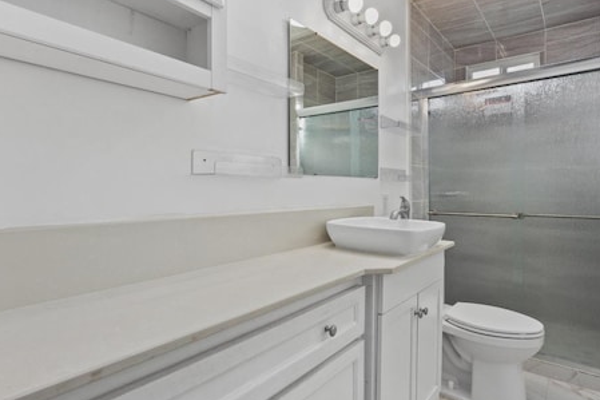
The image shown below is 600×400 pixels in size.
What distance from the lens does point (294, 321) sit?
850 millimetres

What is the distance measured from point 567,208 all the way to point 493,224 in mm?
433

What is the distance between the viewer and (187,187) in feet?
3.65

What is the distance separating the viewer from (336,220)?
1.65 meters

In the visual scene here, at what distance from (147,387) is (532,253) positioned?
245 centimetres

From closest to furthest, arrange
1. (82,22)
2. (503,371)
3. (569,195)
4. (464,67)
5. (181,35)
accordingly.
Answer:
(82,22) < (181,35) < (503,371) < (569,195) < (464,67)

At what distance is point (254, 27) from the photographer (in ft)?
4.33

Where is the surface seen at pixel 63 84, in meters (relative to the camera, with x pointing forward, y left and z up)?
(0.85, 0.55, 0.27)

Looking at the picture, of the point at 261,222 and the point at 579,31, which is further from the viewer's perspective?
the point at 579,31

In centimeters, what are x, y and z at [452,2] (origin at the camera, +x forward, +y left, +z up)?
(241, -107, 139)

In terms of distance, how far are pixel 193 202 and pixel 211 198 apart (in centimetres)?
7

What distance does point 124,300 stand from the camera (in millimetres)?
822

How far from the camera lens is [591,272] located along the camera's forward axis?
2084mm

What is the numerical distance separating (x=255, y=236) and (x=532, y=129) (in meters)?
2.03

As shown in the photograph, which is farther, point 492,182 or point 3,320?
point 492,182

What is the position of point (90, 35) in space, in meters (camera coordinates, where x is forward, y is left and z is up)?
(0.74, 0.43, 0.34)

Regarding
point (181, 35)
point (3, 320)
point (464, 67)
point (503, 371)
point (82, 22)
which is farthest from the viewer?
point (464, 67)

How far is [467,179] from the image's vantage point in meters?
2.50

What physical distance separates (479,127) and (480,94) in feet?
0.77

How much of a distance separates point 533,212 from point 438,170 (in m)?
0.67

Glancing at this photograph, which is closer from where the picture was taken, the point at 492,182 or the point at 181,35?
the point at 181,35

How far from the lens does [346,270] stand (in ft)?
3.50

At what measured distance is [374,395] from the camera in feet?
3.69
